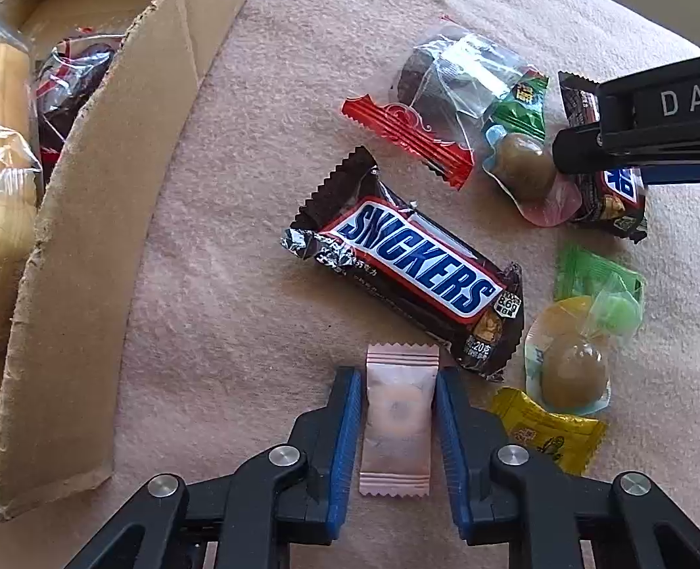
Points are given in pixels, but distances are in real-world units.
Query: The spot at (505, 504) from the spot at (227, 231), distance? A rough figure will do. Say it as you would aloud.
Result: four inches
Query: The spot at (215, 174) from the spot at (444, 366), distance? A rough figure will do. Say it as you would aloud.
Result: four inches
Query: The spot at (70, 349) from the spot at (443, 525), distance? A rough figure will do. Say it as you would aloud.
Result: five inches
